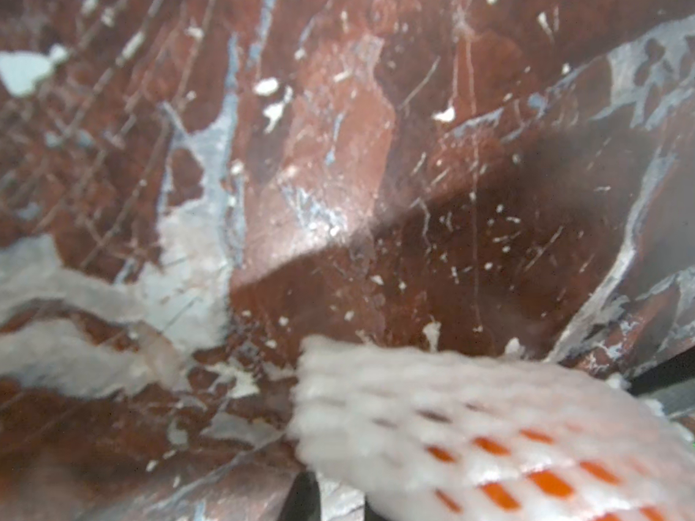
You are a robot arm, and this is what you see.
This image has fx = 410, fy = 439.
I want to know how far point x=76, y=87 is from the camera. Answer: About 5.7 centimetres
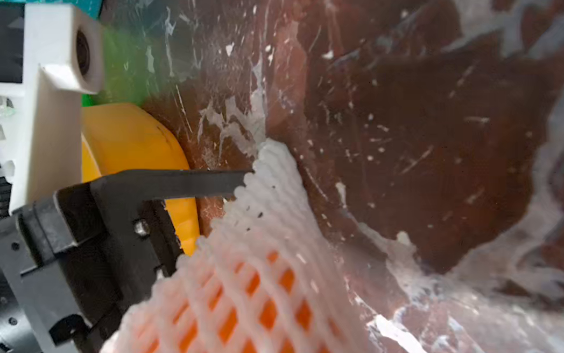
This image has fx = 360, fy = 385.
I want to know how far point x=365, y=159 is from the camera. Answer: About 13.7 centimetres
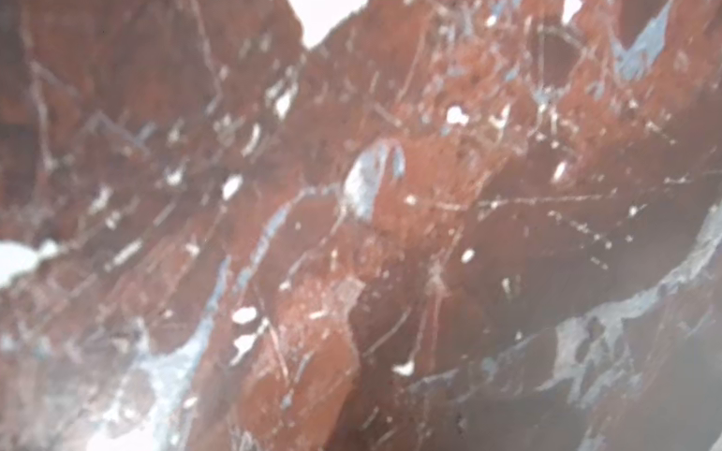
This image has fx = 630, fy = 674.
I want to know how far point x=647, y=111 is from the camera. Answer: About 14.6 centimetres
